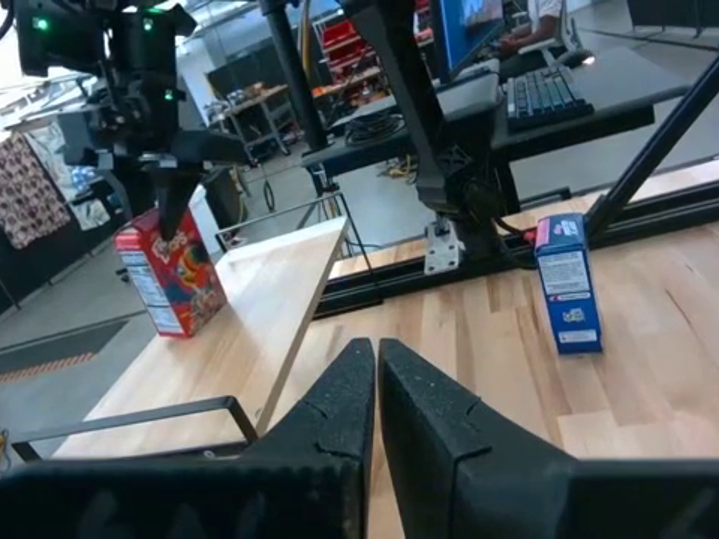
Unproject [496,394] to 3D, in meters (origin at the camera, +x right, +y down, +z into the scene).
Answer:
(0.133, 0.123, 0.482)

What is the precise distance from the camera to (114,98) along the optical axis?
40.5cm

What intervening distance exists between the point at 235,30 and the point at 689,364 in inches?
200.67

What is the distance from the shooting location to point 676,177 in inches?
28.71

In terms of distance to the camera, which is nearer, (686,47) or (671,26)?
(686,47)

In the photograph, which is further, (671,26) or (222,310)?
(671,26)

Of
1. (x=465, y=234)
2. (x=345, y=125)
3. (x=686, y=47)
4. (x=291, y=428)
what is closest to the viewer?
(x=291, y=428)

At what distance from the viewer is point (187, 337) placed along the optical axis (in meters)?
0.491

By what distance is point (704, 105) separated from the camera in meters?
0.555

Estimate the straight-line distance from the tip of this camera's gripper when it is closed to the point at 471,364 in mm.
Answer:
447

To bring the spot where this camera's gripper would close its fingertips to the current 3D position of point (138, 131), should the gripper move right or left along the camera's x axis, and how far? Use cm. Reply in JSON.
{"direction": "left", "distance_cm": 20.1}

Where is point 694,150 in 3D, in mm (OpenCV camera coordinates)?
(1832, -653, 2755)

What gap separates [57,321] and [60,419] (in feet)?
6.104

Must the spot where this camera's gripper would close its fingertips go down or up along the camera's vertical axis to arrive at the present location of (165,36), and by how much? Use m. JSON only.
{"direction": "up", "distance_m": 0.233}

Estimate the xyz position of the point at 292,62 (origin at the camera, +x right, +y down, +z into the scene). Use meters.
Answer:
(-0.153, -0.471, 1.096)

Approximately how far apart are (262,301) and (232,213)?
12.154 ft

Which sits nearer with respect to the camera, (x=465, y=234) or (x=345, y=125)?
(x=465, y=234)

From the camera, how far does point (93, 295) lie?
4336 millimetres

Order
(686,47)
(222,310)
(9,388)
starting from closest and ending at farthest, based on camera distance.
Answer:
(222,310) → (9,388) → (686,47)

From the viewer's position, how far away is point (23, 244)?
487.4cm

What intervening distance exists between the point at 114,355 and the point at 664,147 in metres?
3.164

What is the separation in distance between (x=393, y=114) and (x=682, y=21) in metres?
5.386

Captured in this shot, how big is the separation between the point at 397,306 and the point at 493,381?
222 mm

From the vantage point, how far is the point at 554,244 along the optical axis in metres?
0.450

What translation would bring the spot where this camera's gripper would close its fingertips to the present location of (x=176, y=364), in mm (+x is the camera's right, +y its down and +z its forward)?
(-178, 70, 339)

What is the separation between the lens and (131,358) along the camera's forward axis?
2893 millimetres

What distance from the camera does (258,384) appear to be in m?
0.370
